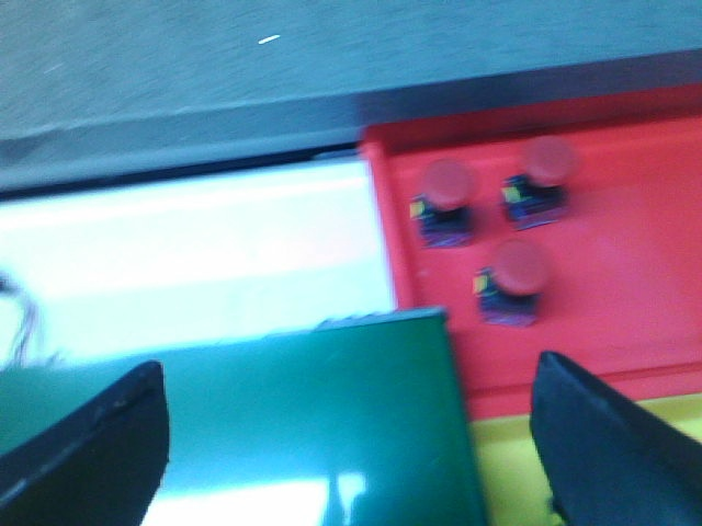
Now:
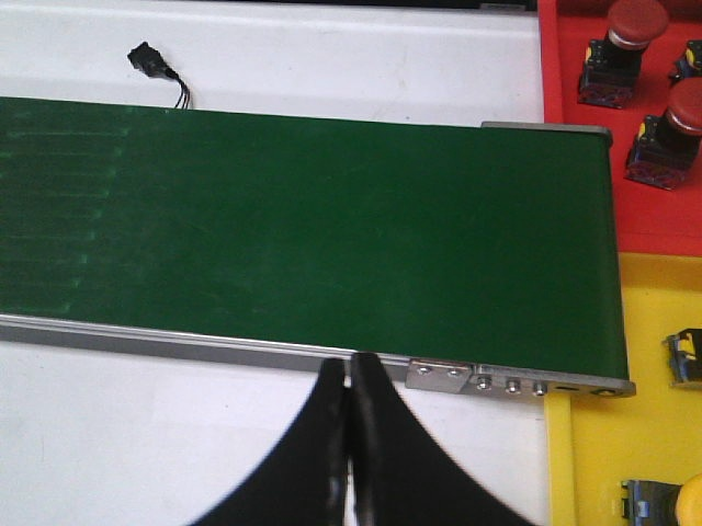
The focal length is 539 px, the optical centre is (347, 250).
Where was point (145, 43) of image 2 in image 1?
out of view
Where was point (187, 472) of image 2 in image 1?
out of view
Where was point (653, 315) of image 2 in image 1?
[527, 470]
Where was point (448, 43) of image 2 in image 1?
[293, 202]
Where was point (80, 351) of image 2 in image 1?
out of view
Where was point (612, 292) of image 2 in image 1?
[468, 495]
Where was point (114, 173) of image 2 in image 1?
out of view
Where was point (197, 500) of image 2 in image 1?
out of view
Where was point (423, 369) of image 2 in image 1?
out of view
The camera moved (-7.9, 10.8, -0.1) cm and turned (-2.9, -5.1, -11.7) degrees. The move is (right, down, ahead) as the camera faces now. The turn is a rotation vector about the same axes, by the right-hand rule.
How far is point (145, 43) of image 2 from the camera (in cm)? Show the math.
Match in image 1: out of view, so can't triangulate
Estimated depth ≈ 45.8 cm
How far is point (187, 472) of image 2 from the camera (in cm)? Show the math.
Match in image 1: out of view, so can't triangulate
Estimated depth ≈ 33.1 cm
